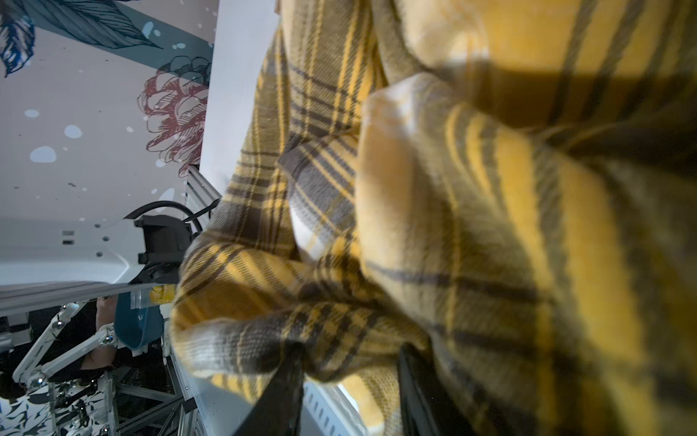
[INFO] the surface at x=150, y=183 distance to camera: 58.8 centimeters
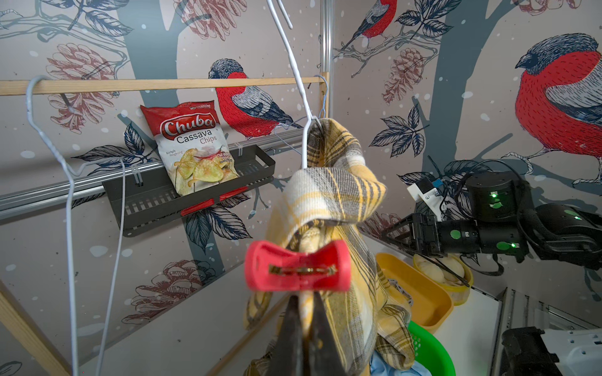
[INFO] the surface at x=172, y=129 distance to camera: 53.9 centimeters
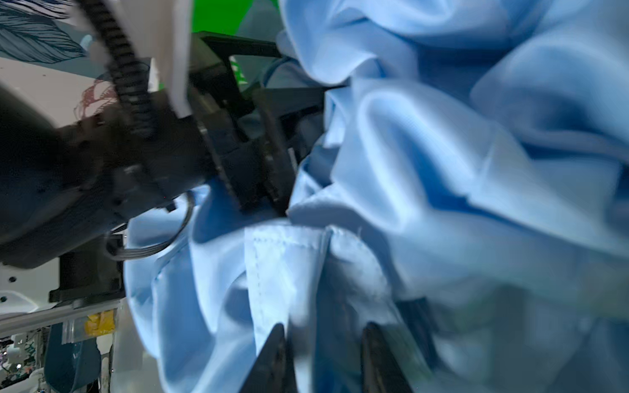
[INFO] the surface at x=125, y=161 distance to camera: 14.6 centimeters
